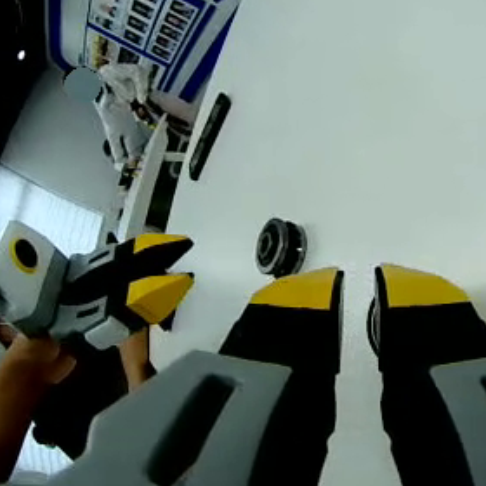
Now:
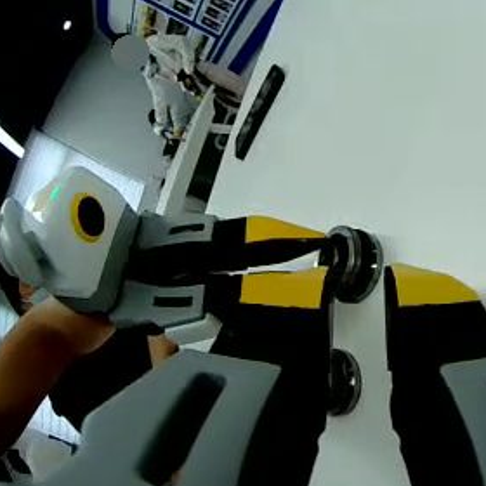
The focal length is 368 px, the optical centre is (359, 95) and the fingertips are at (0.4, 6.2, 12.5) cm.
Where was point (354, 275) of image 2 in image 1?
[278, 266]
